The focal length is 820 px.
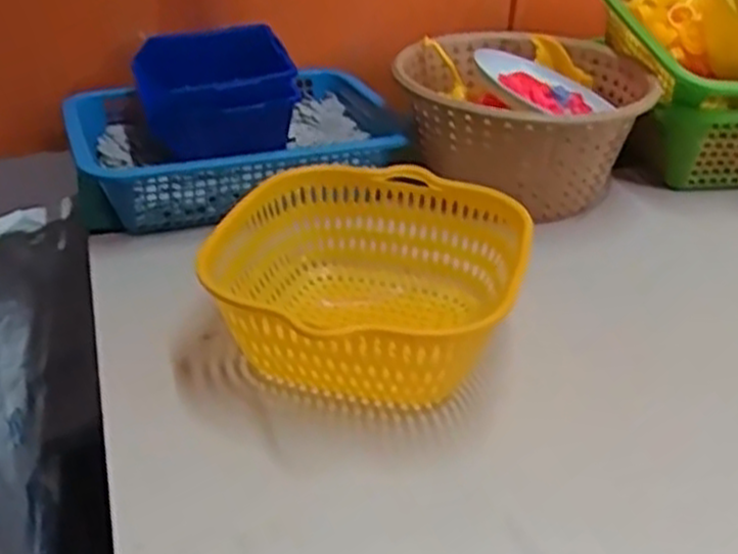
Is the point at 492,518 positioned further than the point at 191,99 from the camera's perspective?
No

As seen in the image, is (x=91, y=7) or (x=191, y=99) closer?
(x=191, y=99)

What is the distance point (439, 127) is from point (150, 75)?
0.28 metres

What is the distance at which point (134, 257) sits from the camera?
0.68m

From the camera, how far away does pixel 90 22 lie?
0.81 meters

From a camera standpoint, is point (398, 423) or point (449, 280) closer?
point (398, 423)

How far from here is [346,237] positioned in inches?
24.92

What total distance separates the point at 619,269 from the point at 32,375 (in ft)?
2.01

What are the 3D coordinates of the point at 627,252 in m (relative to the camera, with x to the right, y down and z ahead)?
(0.224, -0.021, 0.708)

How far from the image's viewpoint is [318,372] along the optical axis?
0.49 m

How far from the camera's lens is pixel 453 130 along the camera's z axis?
0.69 meters

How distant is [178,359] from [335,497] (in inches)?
6.01

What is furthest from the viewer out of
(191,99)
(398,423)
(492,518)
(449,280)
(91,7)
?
(91,7)

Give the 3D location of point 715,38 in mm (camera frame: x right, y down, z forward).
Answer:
(321, -221, 757)

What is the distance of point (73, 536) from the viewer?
80.8 cm

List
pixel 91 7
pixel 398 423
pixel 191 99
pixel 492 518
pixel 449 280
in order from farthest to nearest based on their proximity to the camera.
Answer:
pixel 91 7, pixel 191 99, pixel 449 280, pixel 398 423, pixel 492 518

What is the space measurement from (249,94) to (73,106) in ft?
0.65

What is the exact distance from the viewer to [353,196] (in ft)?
2.05

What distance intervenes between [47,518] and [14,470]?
0.07 m

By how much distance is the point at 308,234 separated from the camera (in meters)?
0.63

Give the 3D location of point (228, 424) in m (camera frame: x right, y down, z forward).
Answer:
(-0.085, 0.089, 0.495)

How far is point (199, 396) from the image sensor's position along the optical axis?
1.675 feet

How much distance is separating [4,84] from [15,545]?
51.1 centimetres
